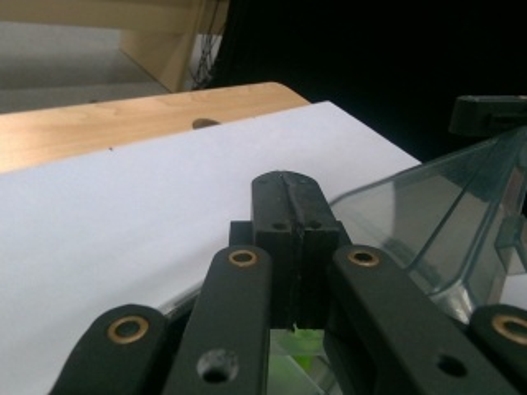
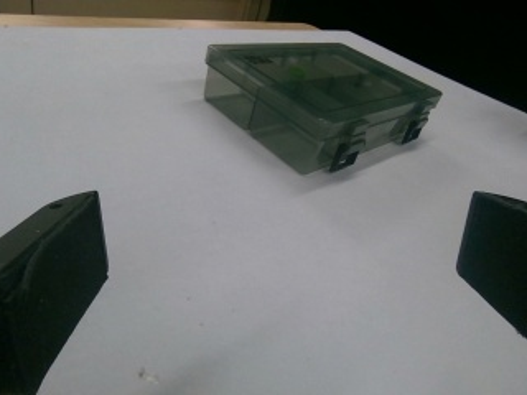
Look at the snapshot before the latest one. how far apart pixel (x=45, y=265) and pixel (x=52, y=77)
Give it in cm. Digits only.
173.5
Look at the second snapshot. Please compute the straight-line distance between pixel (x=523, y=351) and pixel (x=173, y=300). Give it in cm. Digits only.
18.3
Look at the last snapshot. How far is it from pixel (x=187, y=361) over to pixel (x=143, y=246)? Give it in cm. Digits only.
6.3
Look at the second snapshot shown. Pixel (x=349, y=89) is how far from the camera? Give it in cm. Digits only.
32.1
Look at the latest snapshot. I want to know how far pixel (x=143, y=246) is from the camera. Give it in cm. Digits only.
17.7
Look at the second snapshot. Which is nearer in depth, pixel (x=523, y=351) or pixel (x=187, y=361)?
pixel (x=187, y=361)
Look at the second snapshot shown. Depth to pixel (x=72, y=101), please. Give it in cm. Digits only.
26.2
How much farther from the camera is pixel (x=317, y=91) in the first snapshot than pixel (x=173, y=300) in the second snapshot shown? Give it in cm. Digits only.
102.1
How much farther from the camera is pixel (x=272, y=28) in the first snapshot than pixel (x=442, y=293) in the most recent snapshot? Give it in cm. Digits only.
106.6
